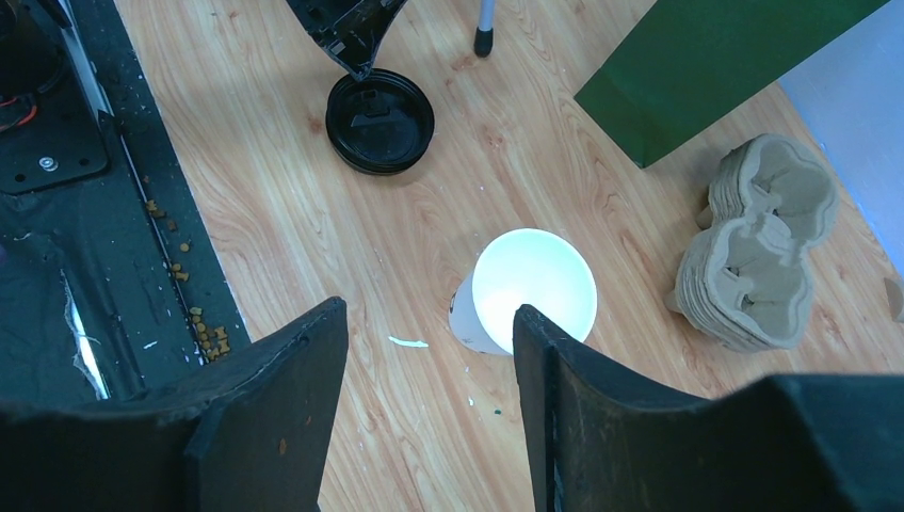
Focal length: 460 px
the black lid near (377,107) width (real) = 3.7 in
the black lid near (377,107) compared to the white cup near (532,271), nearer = the white cup
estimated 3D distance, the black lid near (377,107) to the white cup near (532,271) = 8.4 in
